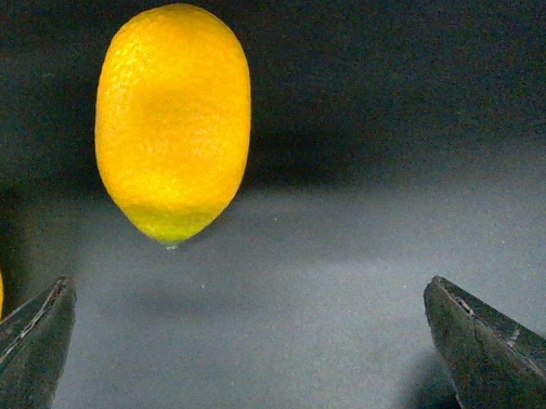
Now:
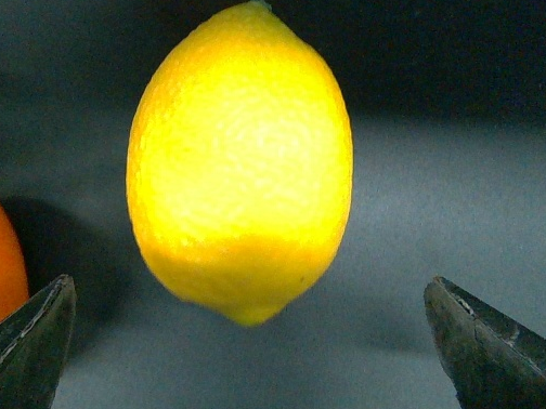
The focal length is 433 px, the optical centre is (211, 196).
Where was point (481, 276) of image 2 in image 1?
[127, 345]
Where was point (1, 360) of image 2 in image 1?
on the gripper
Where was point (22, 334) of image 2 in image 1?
on the gripper
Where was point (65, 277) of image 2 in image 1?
on the gripper
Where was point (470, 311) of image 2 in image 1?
on the gripper
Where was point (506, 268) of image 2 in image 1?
[146, 336]
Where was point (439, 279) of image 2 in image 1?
on the gripper
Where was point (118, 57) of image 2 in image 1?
out of view
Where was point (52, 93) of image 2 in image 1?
out of view
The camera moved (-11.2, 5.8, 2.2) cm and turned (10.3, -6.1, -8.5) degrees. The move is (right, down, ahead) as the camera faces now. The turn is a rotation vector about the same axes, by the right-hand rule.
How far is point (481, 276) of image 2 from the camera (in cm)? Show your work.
In image 1: (127, 345)
Lens distortion: small
Corrected for the turn = (127, 345) rotated by (-10.3, 6.1, 8.5) degrees = (141, 423)
Parallax in x = 141 - 481 = -340 px
Pixels from centre = 141 - 211 = -70 px
Depth = (focal length × move right - pixels from centre × move ahead) / parallax = (433 × (-11.2) - (-70) × 2.2) / (-340) = (-4849.6 - (-154)) / (-340) = -4695.6 / (-340) = 13.8 cm
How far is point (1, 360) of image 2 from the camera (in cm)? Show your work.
In image 1: it moves with the camera, so can't triangulate
Depth by eye ≈ 7.1 cm
